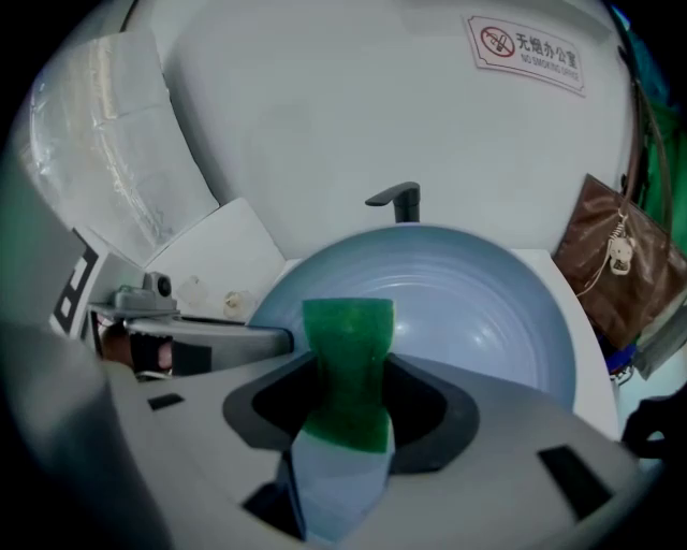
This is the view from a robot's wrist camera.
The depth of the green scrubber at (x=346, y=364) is 9.3 cm.
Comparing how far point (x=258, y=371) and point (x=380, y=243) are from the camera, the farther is point (x=380, y=243).
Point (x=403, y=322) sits 10.6 cm from the camera.
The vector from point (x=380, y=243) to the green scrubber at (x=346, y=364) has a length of 8.2 cm.
